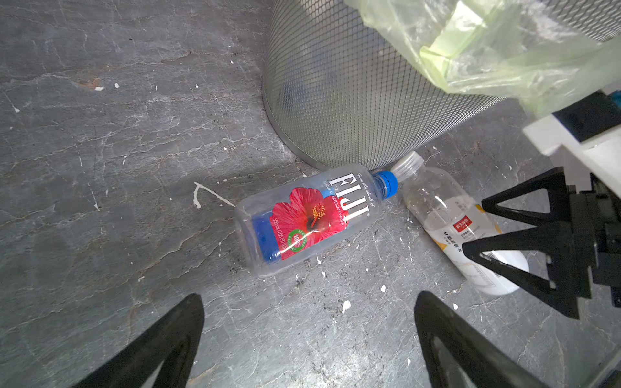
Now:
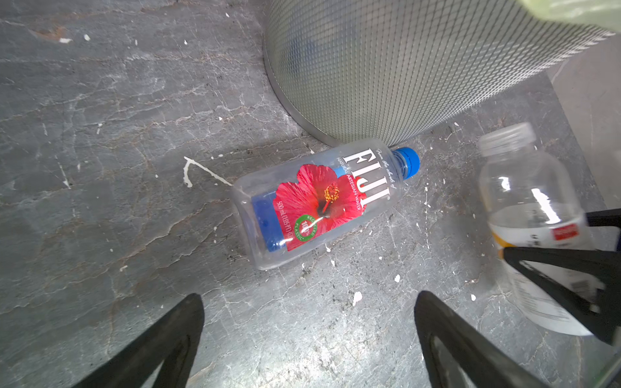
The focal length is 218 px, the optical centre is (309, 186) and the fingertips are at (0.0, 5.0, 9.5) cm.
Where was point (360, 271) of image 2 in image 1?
[349, 281]
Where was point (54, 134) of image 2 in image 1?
[88, 165]
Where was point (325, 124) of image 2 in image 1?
[315, 152]
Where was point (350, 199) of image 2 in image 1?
[334, 216]
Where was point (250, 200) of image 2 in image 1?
[250, 219]
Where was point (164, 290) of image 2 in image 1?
[175, 298]
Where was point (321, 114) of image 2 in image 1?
[311, 144]
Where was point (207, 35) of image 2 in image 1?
[215, 80]
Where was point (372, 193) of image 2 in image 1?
[353, 210]
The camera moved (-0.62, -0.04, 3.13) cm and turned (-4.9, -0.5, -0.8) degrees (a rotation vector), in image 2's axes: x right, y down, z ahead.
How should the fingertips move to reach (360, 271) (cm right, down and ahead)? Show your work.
In image 1: (349, 281)
Lens distortion: small
Corrected for the turn = (349, 281) rotated by (4.9, 0.5, 0.8) degrees = (348, 260)
Shift in x = 348 - 360 = -12 px
Pixels from centre = 348 - 309 = 39 px
Depth = (focal length * move right - pixels from centre * move ahead) / shift = (218 * (-0.62) - 39 * 3.13) / (-12) = (-135.16 - 122.07) / (-12) = -257.23 / (-12) = 21.4 cm
Right of the camera: about 5.0 cm
Down from the camera: about 7.8 cm
From the fingertips = (right, down, depth) - fingertips = (5.0, 7.8, 21.4) - (0.0, 5.0, 9.5) = (5.0, 2.8, 11.9) cm
Is that point where the fingertips would close? no
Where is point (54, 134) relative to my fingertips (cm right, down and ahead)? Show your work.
In image 1: (88, 165)
Lens distortion: small
Corrected for the turn = (88, 165) rotated by (4.9, 0.5, 0.8) degrees = (90, 143)
Shift in x = 90 - 54 = 36 px
Pixels from centre = 90 - 309 = -219 px
Depth = (focal length * move right - pixels from centre * move ahead) / shift = (218 * (-0.62) - (-219) * 3.13) / 36 = (-135.16 - (-685.47)) / 36 = 550.31 / 36 = 15.3 cm
Right of the camera: about -18.0 cm
Down from the camera: about -3.4 cm
From the fingertips = (right, down, depth) - fingertips = (-18.0, -3.4, 15.3) - (0.0, 5.0, 9.5) = (-18.0, -8.4, 5.8) cm
Is that point where the fingertips would close? no
